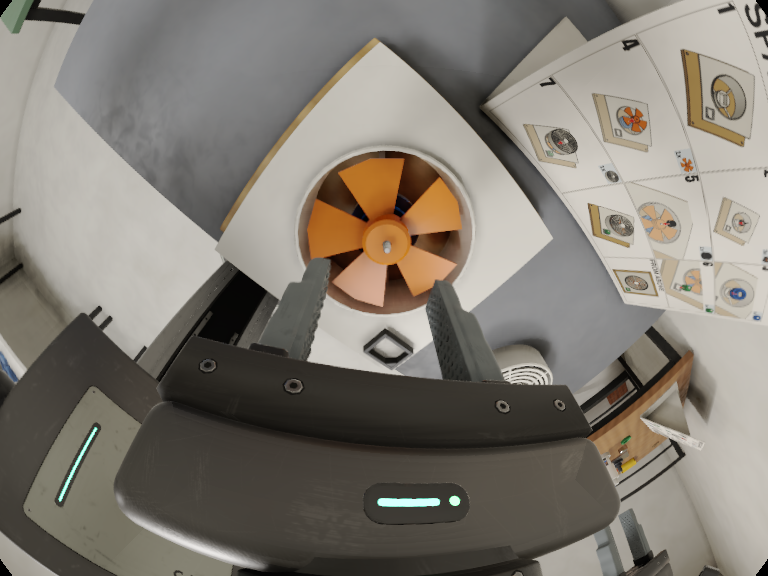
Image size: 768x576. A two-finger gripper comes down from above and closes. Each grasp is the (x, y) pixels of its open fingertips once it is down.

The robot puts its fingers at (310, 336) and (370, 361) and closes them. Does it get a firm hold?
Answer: No

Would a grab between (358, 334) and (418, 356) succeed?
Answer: Yes

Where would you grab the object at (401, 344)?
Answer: [[365, 332], [409, 362]]

